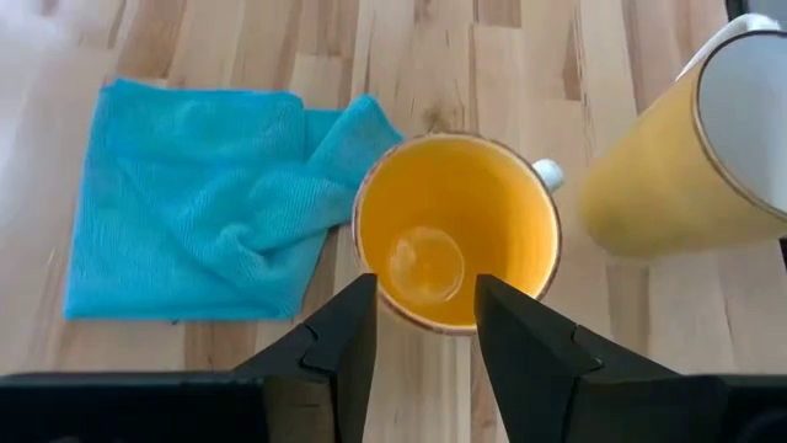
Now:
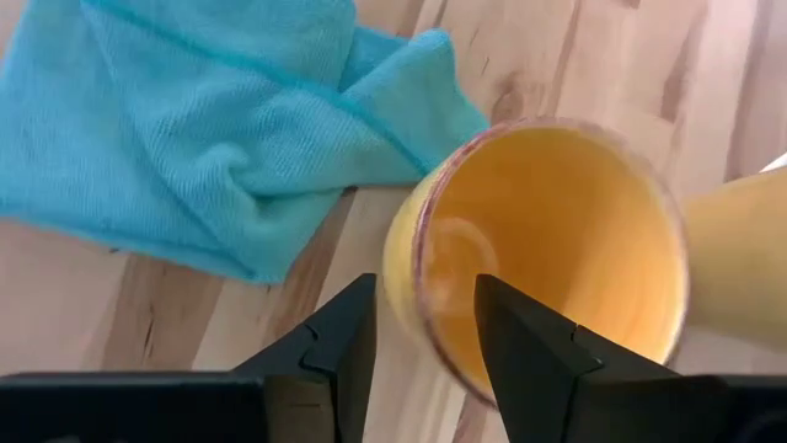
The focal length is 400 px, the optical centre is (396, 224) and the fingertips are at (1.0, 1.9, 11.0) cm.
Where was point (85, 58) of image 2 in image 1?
[127, 193]
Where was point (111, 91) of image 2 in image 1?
[148, 210]
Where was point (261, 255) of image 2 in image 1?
[278, 295]
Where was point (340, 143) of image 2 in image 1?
[311, 197]
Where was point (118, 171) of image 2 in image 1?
[164, 263]
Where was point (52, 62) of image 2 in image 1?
[106, 202]
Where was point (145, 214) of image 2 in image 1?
[189, 288]
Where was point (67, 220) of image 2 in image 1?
[137, 308]
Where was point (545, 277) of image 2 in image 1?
[493, 256]
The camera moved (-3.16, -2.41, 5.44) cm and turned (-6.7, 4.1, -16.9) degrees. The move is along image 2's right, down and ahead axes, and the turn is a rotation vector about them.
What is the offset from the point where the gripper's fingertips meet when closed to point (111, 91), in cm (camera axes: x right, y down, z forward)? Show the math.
In image 1: (148, 210)
Lens distortion: small, but there's too little parallax to triangulate reliably
Depth by eye ≈ 17.3 cm
Right of the camera ≈ -12.5 cm
Down from the camera ≈ -5.8 cm
From the fingertips = (right, down, depth) - fingertips = (-12.5, -5.8, 17.3) - (1.0, 1.9, 11.0) = (-13.5, -7.7, 6.3) cm
Between the fingers? no
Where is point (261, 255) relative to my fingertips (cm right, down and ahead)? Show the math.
In image 1: (278, 295)
Lens distortion: small
Corrected for the turn = (278, 295) rotated by (6.7, -4.1, 16.9) degrees = (239, 207)
Disparity in y = 207 - 255 = -48 px
Pixels from centre = 207 - 224 = -17 px
Depth = (focal length · move down - pixels from centre · move ahead) / disparity = (400 · (-2.41) - (-17) · 5.44) / (-48) = (-964 - (-92.48)) / (-48) = -871.52 / (-48) = 18.2 cm
Right of the camera = (x - centre x) · depth / focal length = (261 - 396) · 18.2 / 400 = -6.1 cm
Down from the camera = (y - centre y) · depth / focal length = (255 - 224) · 18.2 / 400 = 1.4 cm
From the fingertips = (right, down, depth) - fingertips = (-6.1, 1.4, 18.2) - (1.0, 1.9, 11.0) = (-7.1, -0.5, 7.2) cm
Between the fingers? no
